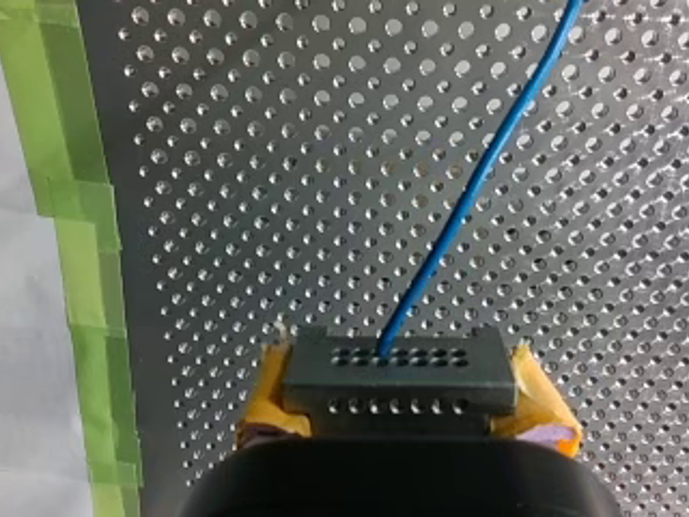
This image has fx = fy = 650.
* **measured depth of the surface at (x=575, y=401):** 46 centimeters.
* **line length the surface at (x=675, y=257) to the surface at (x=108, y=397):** 41 centimeters.
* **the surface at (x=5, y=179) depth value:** 43 centimeters.
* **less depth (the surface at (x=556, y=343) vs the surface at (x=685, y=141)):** The surface at (x=685, y=141).
